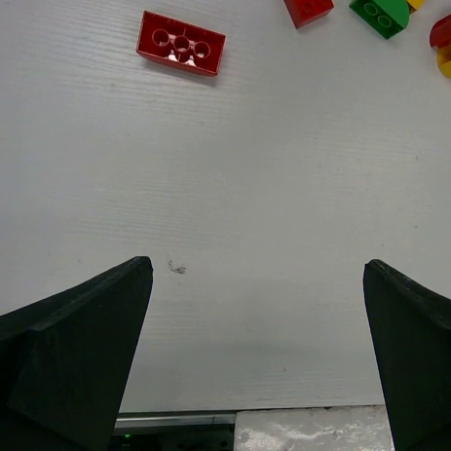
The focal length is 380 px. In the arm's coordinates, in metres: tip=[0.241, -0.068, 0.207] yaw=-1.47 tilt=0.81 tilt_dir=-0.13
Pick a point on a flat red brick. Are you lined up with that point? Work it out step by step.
Flat red brick: at (180, 44)
Where the gripper would land if lowered straight down: (212, 220)
Offset right in the picture ≈ -0.025 m
Offset up in the picture ≈ 0.143 m
Picture right, in the arm's axes = (cos(yaw), sin(yaw)) = (cos(-1.47), sin(-1.47)) = (0.101, -0.995)
Picture up, in the arm's axes = (-sin(yaw), cos(yaw)) = (0.995, 0.101)
Move = offset right × picture right + offset up × picture up = -0.025 × (0.101, -0.995) + 0.143 × (0.995, 0.101) = (0.140, 0.039) m
Goal = tip + move = (0.241, -0.068) + (0.140, 0.039) = (0.381, -0.029) m
Distance to move = √(0.140² + 0.039²) = 0.145 m
Lined up (within 0.02 m)? 0.145 ≥ 0.02, so no
